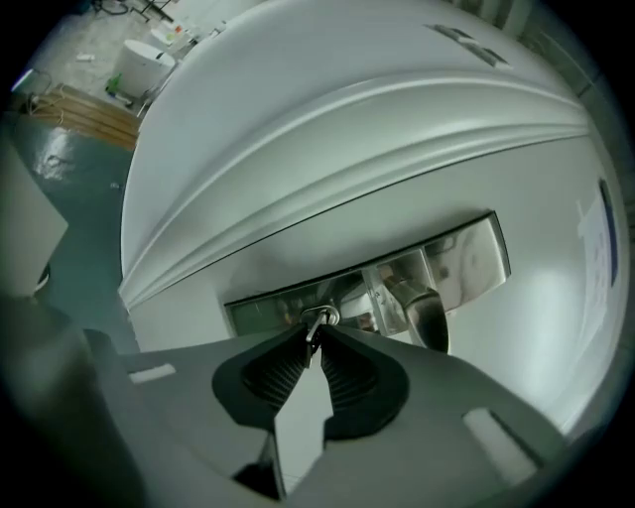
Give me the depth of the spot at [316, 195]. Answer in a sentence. The depth of the spot at [316, 195] is 14.6 centimeters.
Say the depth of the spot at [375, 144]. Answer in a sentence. In this image, the depth of the spot at [375, 144] is roughly 12.4 centimeters.
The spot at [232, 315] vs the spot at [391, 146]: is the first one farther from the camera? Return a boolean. true
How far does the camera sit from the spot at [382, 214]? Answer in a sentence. The estimated depth of the spot at [382, 214] from the camera is 13.3 centimeters.
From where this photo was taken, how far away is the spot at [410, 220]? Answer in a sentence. The camera is separated from the spot at [410, 220] by 12.6 centimeters.
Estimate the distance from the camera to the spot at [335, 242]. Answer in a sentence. Seen from the camera, the spot at [335, 242] lies at a depth of 14.5 centimeters.
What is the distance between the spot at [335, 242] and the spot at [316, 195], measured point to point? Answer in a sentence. The real-world distance between the spot at [335, 242] and the spot at [316, 195] is approximately 5.1 centimeters.
